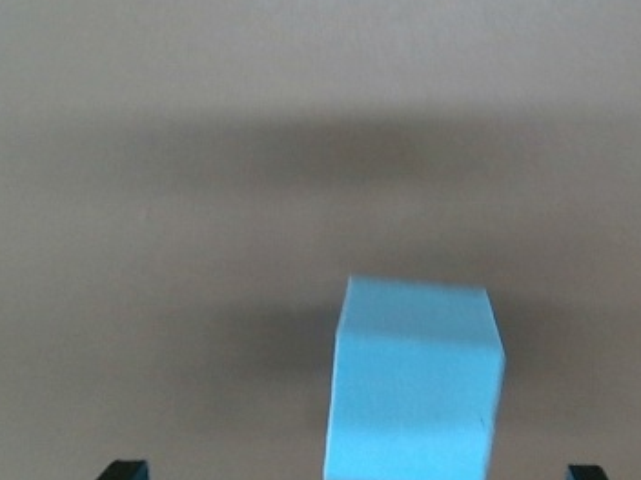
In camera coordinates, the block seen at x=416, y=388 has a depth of 23.6 centimetres.
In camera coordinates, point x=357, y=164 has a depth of 28.4 centimetres.
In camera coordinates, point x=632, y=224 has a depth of 27.9 centimetres.
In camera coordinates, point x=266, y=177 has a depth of 29.0 centimetres.
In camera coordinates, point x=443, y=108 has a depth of 27.3 centimetres.
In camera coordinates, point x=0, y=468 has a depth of 34.7 centimetres.
